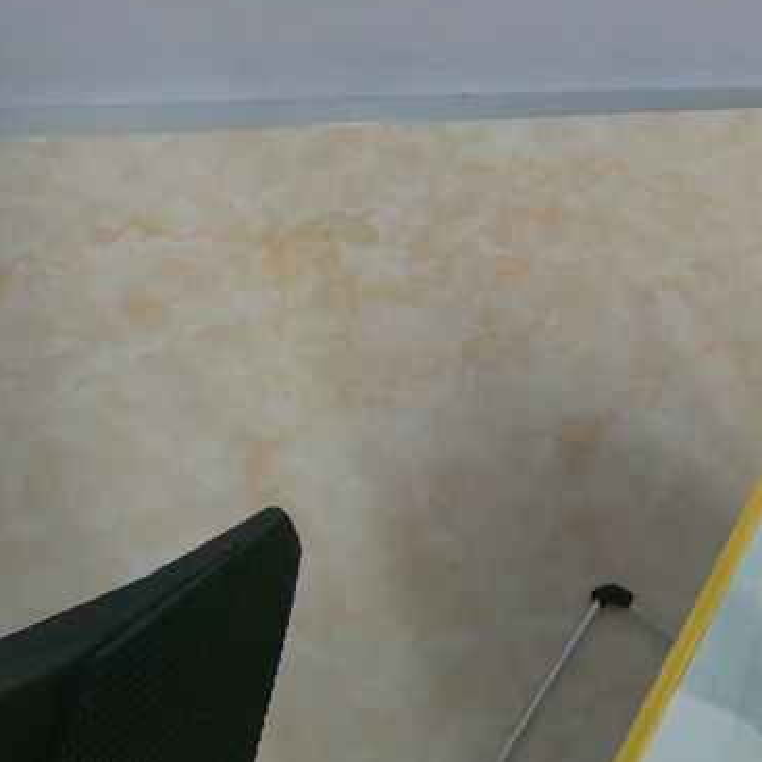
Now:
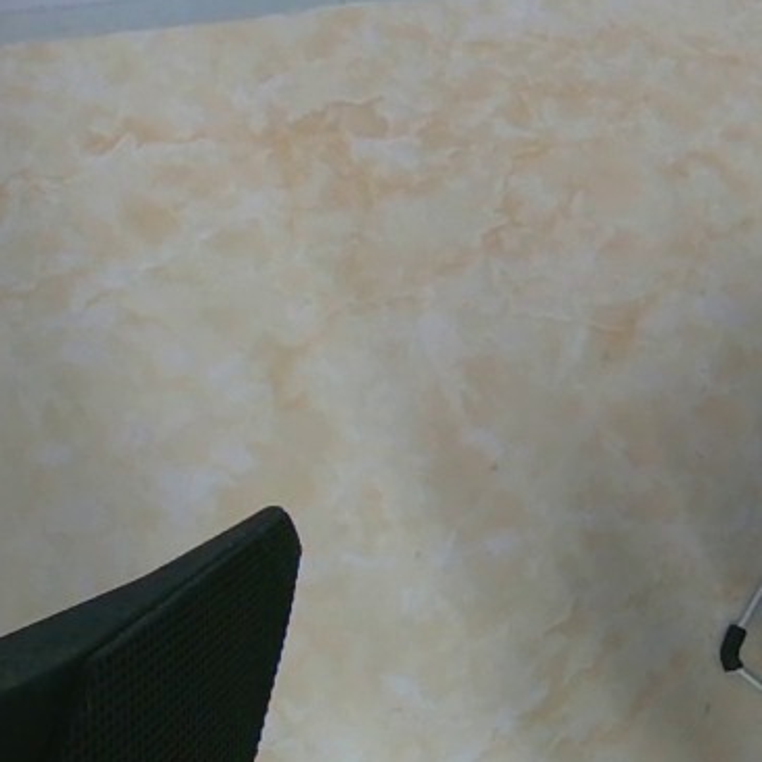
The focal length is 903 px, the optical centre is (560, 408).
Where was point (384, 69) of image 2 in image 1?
[379, 185]
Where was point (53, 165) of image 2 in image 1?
[59, 252]
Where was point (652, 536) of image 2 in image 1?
[604, 643]
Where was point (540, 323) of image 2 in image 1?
[509, 431]
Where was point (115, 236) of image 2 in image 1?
[111, 322]
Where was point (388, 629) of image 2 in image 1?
[339, 722]
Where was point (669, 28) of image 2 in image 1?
[647, 164]
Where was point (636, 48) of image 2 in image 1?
[615, 181]
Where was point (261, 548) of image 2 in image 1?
on the gripper
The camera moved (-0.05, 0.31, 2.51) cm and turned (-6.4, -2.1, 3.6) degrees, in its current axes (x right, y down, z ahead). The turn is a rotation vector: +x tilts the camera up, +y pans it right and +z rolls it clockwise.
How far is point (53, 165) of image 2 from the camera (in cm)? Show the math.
In image 1: (59, 252)
Lens distortion: small
Without the rotation = (59, 252) rotated by (6.4, 2.1, -3.6) degrees = (78, 181)
Parallax in x = 78 − 53 = 25 px
Pixels from centre = 78 − 560 = -482 px
Depth = (focal length × move right − pixels from centre × move ahead) / parallax = (903 × (-0.05) − (-482) × 2.51) / 25 = (-45.15 − (-1209.82)) / 25 = 1164.67 / 25 = 46.6 cm
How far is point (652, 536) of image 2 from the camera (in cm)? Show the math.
In image 1: (604, 643)
Lens distortion: small
Without the rotation = (604, 643) rotated by (6.4, 2.1, -3.6) degrees = (647, 534)
Parallax in x = 647 − 652 = -5 px, too small to triangulate
Depth ≈ 51.7 cm
